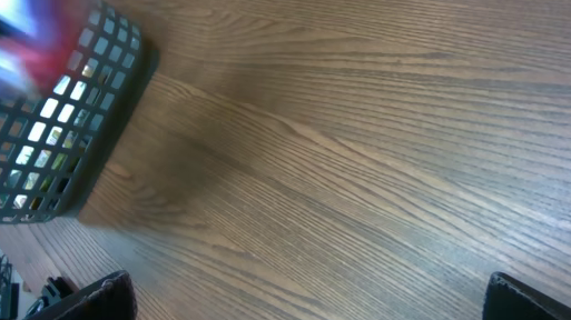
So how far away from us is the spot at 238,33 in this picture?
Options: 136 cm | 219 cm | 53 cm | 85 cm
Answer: 53 cm
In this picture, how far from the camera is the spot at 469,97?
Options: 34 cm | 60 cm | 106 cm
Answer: 34 cm
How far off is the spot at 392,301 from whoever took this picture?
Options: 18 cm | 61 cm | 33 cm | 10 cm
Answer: 33 cm
